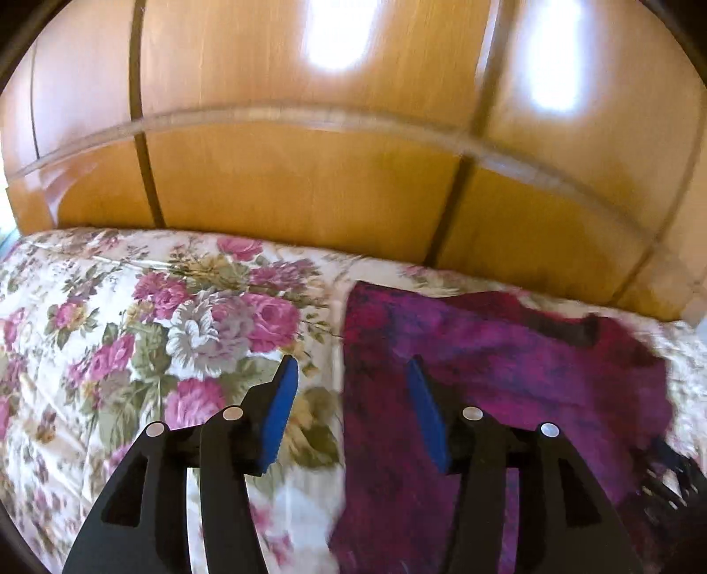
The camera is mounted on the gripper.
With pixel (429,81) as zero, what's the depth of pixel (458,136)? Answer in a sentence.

Pixel (458,136) sits deeper in the scene than pixel (429,81), by 3.6 cm.

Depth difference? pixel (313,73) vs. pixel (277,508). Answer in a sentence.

Pixel (313,73) sits deeper in the scene than pixel (277,508), by 6.6 cm.

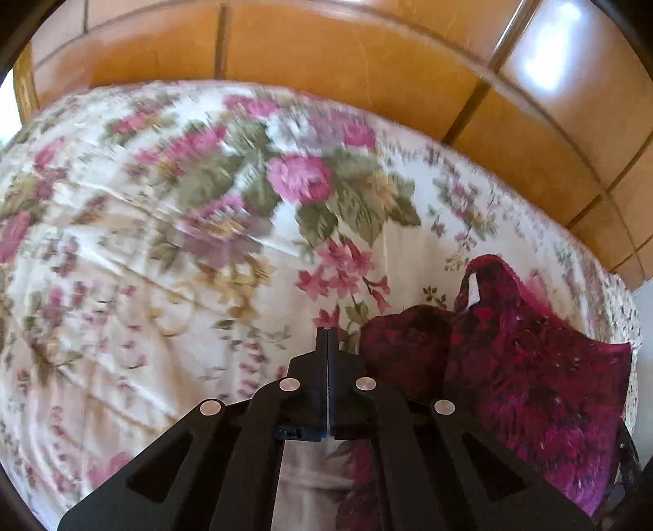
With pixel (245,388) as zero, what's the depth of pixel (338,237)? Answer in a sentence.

Pixel (338,237) sits deeper in the scene than pixel (245,388), by 5.5 cm.

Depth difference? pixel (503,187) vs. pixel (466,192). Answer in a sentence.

Pixel (503,187) sits deeper in the scene than pixel (466,192), by 4.3 cm.

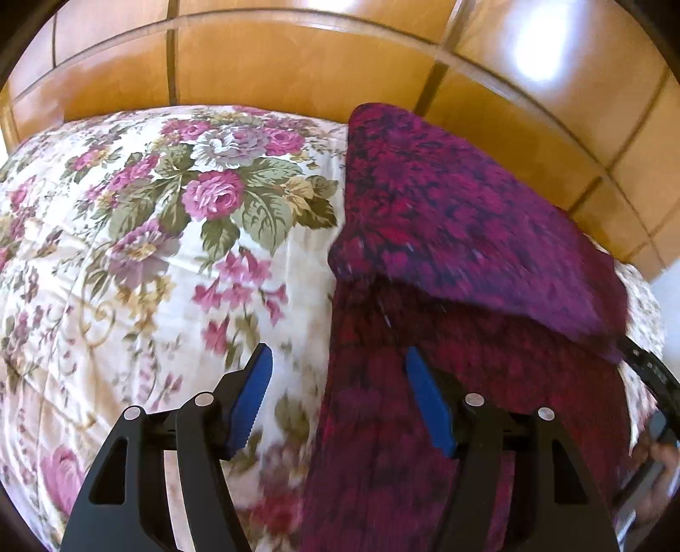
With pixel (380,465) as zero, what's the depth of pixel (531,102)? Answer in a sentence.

Pixel (531,102) sits deeper in the scene than pixel (380,465), by 13.8 cm.

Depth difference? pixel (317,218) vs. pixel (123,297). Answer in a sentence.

Pixel (317,218) sits deeper in the scene than pixel (123,297), by 5.9 cm.

